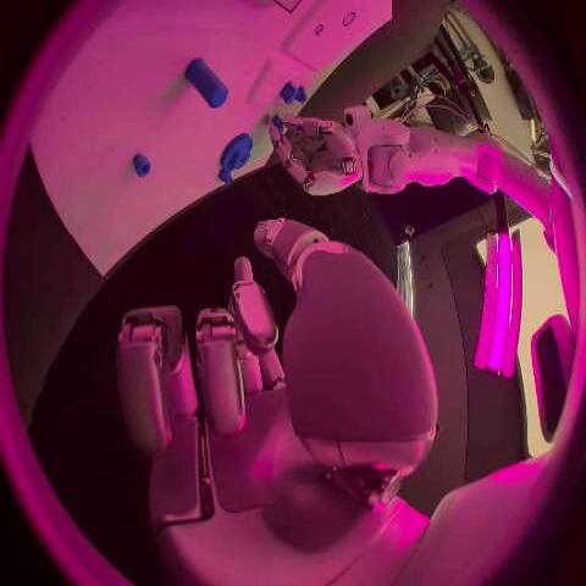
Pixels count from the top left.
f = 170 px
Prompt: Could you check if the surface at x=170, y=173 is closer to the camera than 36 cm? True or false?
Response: True.

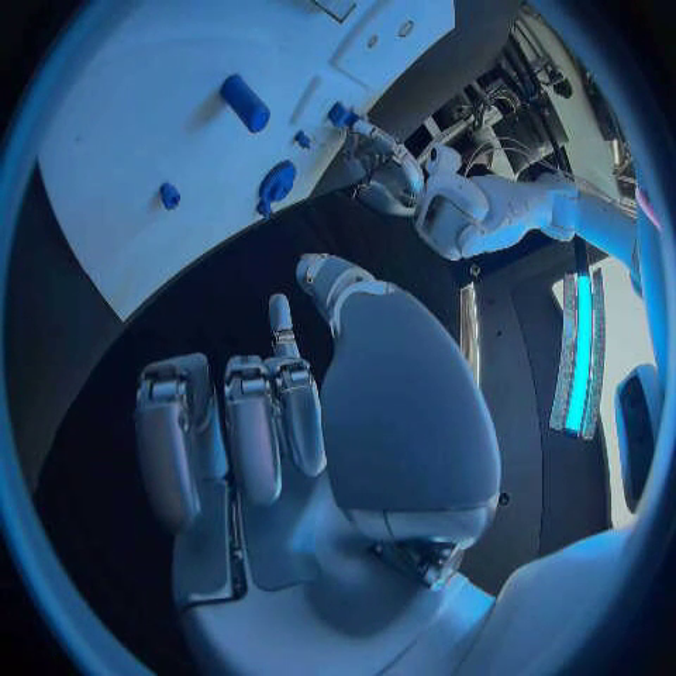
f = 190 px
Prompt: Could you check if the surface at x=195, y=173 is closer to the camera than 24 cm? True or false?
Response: True.

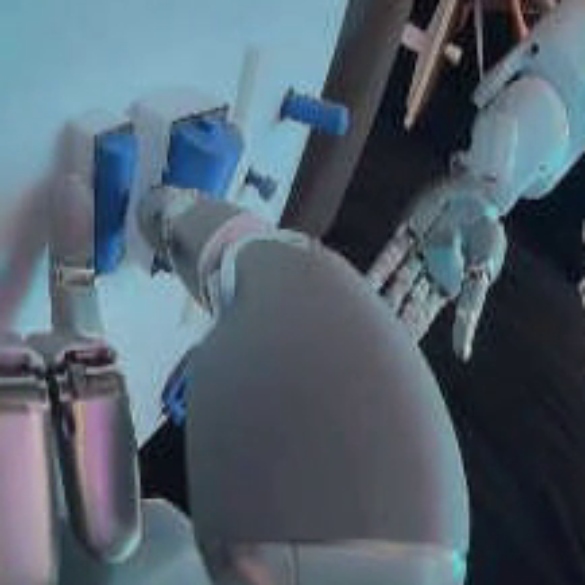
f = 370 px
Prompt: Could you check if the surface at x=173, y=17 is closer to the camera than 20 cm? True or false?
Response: True.

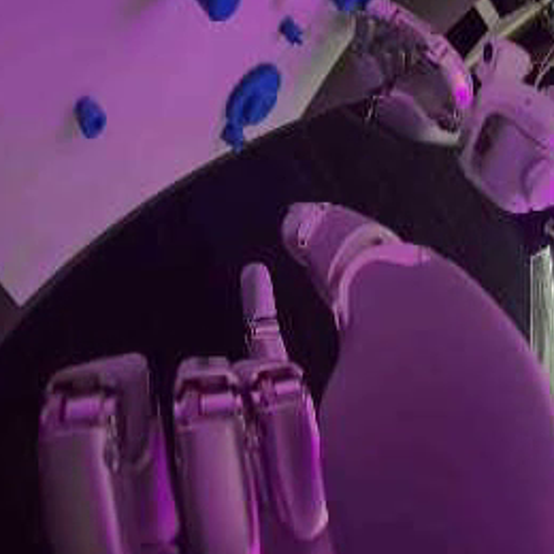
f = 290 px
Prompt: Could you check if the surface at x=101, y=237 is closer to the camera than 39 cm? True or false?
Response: True.

